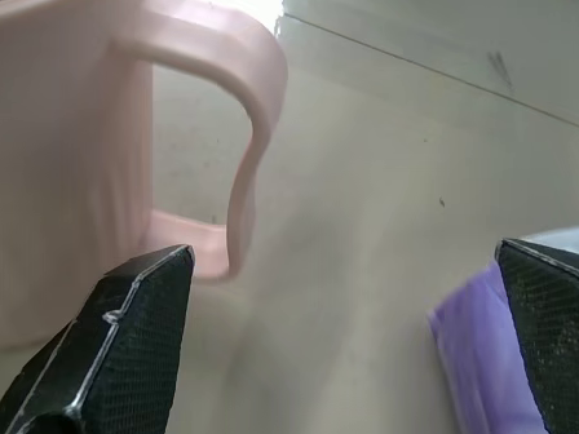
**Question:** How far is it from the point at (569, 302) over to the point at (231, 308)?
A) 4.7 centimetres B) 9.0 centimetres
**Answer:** B

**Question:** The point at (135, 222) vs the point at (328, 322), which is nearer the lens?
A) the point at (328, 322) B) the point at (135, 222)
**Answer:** B

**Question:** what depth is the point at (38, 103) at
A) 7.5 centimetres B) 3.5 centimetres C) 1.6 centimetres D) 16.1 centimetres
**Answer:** A

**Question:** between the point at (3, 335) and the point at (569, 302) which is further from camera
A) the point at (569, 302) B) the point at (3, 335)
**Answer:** B

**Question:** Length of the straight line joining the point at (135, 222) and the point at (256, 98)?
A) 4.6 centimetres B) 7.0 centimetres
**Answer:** A

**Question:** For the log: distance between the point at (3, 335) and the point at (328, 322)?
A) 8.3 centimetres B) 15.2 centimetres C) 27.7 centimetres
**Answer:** A

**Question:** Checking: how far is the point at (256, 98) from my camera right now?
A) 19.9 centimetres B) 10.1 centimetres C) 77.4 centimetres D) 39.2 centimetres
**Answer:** B

